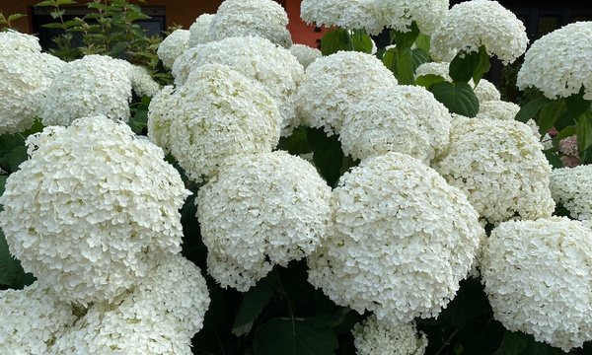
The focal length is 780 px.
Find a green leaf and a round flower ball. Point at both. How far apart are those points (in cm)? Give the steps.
Green leaf: at (254, 305), depth ≈ 112.6 cm
Round flower ball: at (397, 241), depth ≈ 106.2 cm
Difference in the image plane ≈ 22.1 cm
Depth difference = 112.6 - 106.2 = 6.4 cm
Straight-line distance = √(difference in the image plane² + depth difference²) = √(22.1² + 6.4²) = 23.0 cm
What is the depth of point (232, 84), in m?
1.193
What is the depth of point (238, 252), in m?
1.072
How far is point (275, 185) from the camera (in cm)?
108.9
